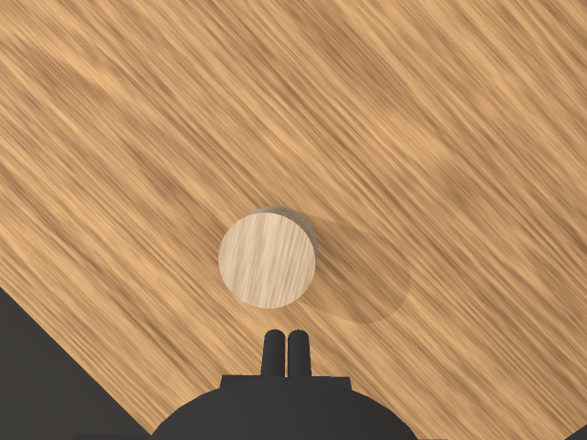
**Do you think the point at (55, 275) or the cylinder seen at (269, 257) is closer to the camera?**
cylinder seen at (269, 257)

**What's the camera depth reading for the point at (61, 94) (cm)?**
27

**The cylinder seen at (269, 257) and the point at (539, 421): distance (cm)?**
22

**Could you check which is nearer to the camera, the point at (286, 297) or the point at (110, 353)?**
point at (286, 297)

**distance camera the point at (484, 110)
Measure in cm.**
25

